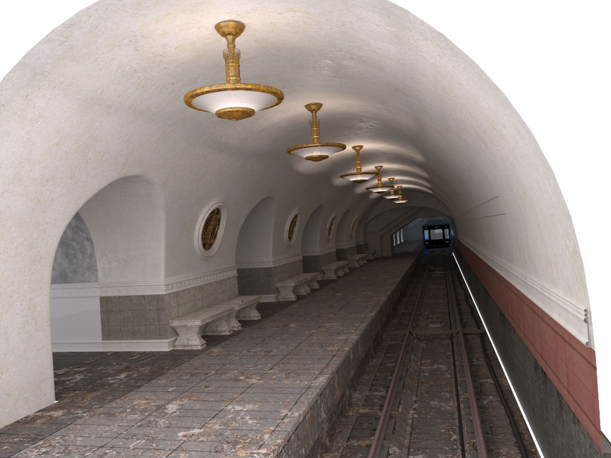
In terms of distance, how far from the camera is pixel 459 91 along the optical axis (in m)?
4.74

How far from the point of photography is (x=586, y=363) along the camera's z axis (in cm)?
373

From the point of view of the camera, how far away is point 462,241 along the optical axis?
2372cm

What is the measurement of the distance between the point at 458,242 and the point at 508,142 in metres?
26.7

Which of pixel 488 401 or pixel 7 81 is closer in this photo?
pixel 7 81

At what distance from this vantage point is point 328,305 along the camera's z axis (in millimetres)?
13466

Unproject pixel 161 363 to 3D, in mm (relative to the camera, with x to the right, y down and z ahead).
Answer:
(-2210, 2072, 8150)

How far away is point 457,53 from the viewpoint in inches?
151

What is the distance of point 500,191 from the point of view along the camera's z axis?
21.1 ft

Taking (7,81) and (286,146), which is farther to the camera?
(286,146)

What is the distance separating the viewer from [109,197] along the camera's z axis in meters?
8.60

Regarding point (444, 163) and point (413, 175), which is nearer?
point (444, 163)

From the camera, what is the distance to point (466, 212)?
1536 centimetres

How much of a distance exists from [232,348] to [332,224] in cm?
1418

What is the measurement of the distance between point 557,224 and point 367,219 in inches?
1138

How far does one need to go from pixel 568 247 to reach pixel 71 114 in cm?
495

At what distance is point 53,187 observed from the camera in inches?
241

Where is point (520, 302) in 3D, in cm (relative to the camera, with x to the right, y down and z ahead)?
(279, 96, 688)

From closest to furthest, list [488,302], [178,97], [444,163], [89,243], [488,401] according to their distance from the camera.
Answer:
1. [178,97]
2. [488,401]
3. [89,243]
4. [444,163]
5. [488,302]

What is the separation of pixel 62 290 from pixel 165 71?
538 cm

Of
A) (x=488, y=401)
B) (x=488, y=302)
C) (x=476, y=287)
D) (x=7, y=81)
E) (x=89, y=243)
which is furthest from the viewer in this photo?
(x=476, y=287)

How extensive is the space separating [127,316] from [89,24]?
19.1 ft

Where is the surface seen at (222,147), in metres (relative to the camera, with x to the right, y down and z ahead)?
(-1.43, -1.42, 9.15)
